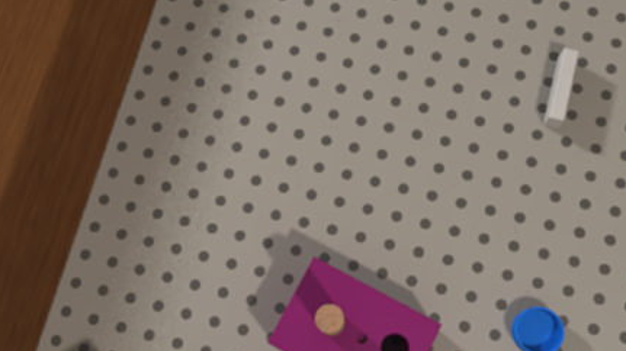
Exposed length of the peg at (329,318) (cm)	5
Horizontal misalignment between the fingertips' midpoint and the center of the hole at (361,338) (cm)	4
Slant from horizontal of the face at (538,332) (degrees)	0
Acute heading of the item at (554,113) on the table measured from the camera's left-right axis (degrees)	74
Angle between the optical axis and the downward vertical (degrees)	14
